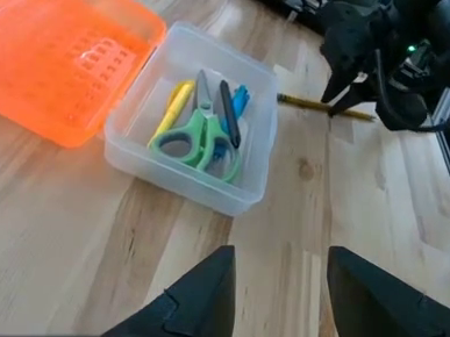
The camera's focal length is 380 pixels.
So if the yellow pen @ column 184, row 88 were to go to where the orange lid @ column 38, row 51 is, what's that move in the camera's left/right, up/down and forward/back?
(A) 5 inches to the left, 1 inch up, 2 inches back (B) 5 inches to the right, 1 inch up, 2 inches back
A
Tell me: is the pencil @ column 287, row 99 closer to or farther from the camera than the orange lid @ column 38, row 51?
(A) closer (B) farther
B
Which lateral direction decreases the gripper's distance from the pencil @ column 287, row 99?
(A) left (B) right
B
